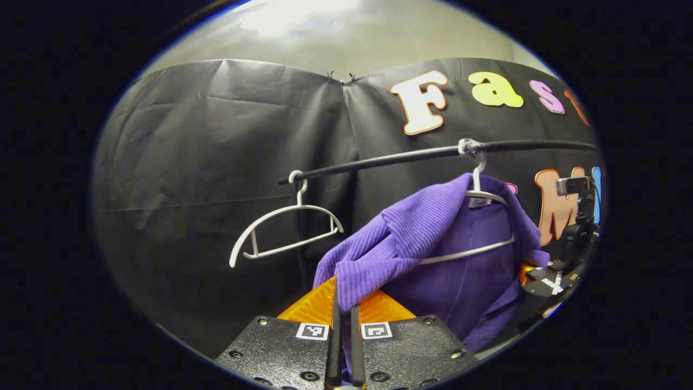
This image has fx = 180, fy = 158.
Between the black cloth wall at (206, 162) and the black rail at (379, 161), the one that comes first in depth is the black rail.
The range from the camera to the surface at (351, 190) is six hundred seventy-seven millimetres.
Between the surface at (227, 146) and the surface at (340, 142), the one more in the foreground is the surface at (227, 146).
